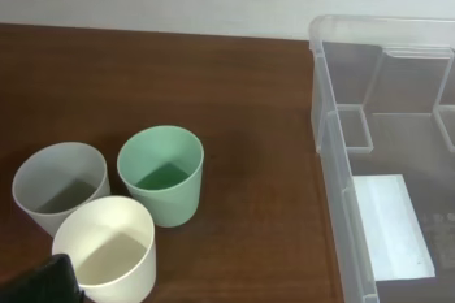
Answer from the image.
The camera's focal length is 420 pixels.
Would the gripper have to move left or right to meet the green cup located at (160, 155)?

left

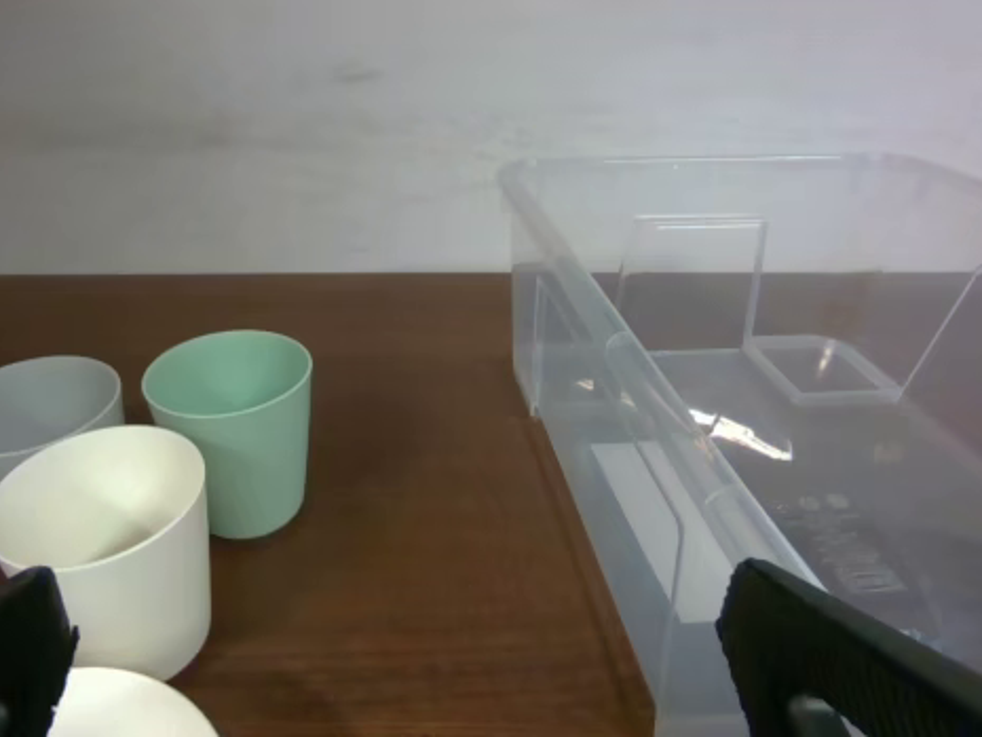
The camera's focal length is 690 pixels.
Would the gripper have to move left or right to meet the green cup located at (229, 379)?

left

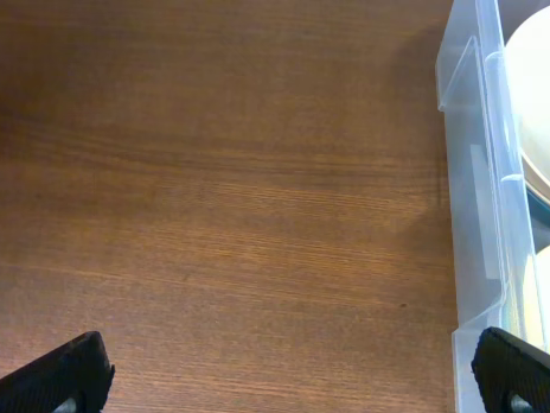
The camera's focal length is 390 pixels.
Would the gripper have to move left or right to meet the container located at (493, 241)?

right

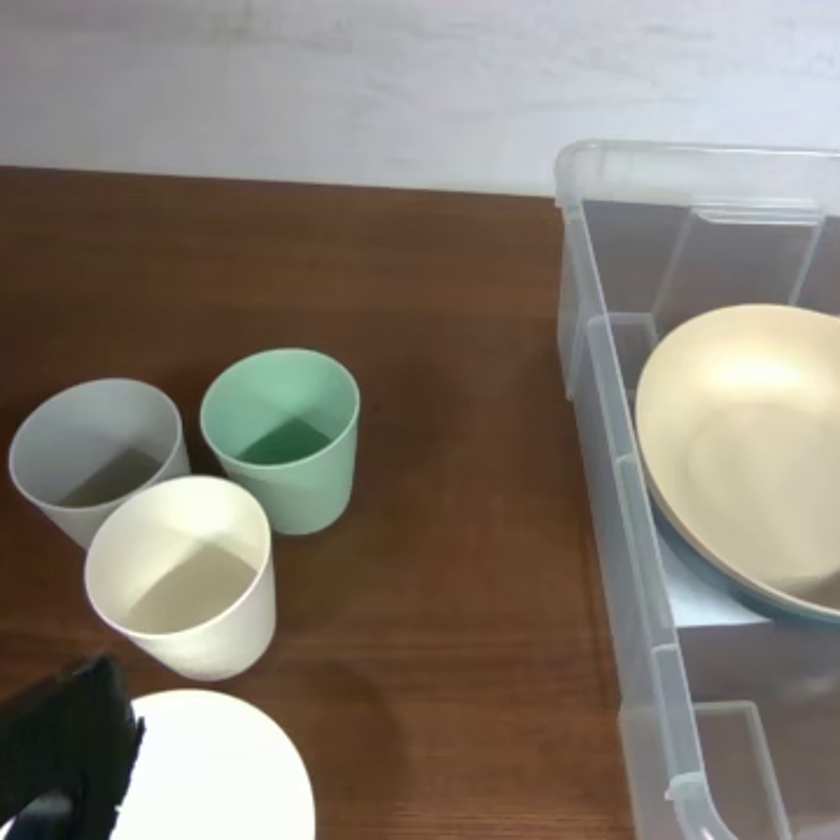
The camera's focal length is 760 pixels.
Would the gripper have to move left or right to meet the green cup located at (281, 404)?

left

